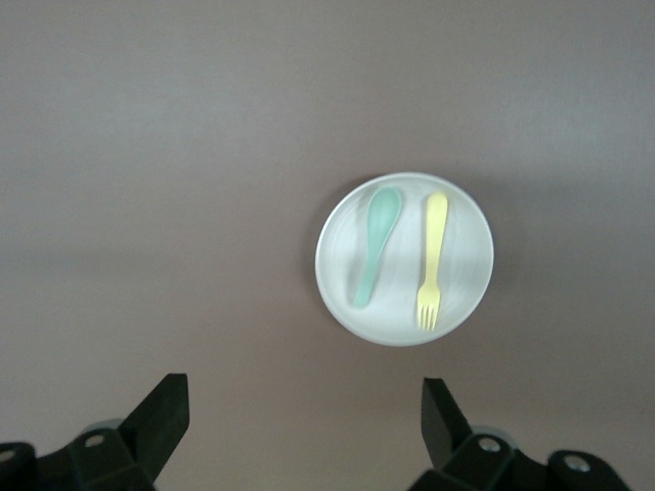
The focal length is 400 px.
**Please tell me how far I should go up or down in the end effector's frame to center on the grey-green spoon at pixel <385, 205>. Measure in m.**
up: 0.087 metres

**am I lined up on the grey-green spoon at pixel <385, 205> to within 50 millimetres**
no

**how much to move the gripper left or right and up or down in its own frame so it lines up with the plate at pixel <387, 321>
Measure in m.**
right: 0.078 metres, down: 0.053 metres

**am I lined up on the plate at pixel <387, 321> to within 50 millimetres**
no

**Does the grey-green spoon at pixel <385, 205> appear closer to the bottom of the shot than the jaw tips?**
no

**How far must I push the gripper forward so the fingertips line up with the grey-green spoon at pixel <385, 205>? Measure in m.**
0.285 metres

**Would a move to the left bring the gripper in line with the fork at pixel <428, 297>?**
no

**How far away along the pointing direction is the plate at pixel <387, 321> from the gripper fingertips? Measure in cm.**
31.4 centimetres

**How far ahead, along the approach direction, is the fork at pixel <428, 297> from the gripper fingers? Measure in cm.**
30.8 centimetres

